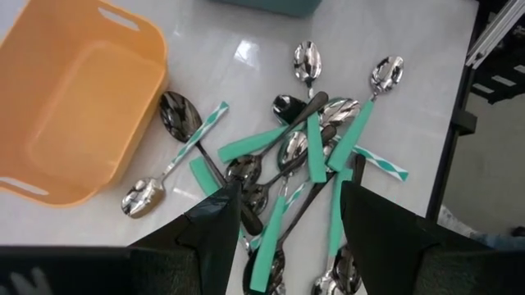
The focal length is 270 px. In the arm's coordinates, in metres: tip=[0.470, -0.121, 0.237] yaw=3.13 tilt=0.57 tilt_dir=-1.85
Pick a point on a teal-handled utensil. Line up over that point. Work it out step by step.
Teal-handled utensil: at (387, 73)
Spot straight below the gripper: (243, 201)
Gap right in the picture: about 0.196 m
Gap up in the picture: about 0.175 m
Picture right, in the arm's axes = (cos(yaw), sin(yaw)) = (cos(3.13), sin(3.13)) = (-1.000, 0.012)
Picture up, in the arm's axes = (-sin(yaw), cos(yaw)) = (-0.012, -1.000)
Move = gap right * picture right + gap up * picture up = 0.196 * (-1.000, 0.012) + 0.175 * (-0.012, -1.000) = (-0.198, -0.173) m
New position = tip + move = (0.470, -0.121) + (-0.198, -0.173) = (0.272, -0.294) m
Length of the move = sqrt((-0.198)^2 + (-0.173)^2) = 0.263 m
Already lined up (within 0.02 m)? 0.263 >= 0.02, so no
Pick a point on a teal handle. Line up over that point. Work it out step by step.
Teal handle: at (343, 148)
Spot straight below the gripper: (243, 201)
Gap right in the picture: about 0.122 m
Gap up in the picture: about 0.065 m
Picture right, in the arm's axes = (cos(yaw), sin(yaw)) = (cos(3.13), sin(3.13)) = (-1.000, 0.012)
Picture up, in the arm's axes = (-sin(yaw), cos(yaw)) = (-0.012, -1.000)
Move = gap right * picture right + gap up * picture up = 0.122 * (-1.000, 0.012) + 0.065 * (-0.012, -1.000) = (-0.123, -0.064) m
New position = tip + move = (0.470, -0.121) + (-0.123, -0.064) = (0.347, -0.185) m
Length of the move = sqrt((-0.123)^2 + (-0.064)^2) = 0.139 m
Already lined up (within 0.02 m)? 0.139 >= 0.02, so no
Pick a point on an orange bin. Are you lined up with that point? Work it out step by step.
Orange bin: at (84, 80)
Spot straight below the gripper: (243, 201)
Gap right in the picture: about -0.203 m
Gap up in the picture: about 0.150 m
Picture right, in the arm's axes = (cos(yaw), sin(yaw)) = (cos(3.13), sin(3.13)) = (-1.000, 0.012)
Picture up, in the arm's axes = (-sin(yaw), cos(yaw)) = (-0.012, -1.000)
Move = gap right * picture right + gap up * picture up = -0.203 * (-1.000, 0.012) + 0.150 * (-0.012, -1.000) = (0.201, -0.152) m
New position = tip + move = (0.470, -0.121) + (0.201, -0.152) = (0.671, -0.273) m
Length of the move = sqrt(0.201^2 + (-0.152)^2) = 0.252 m
Lined up (within 0.02 m)? 0.252 >= 0.02, so no
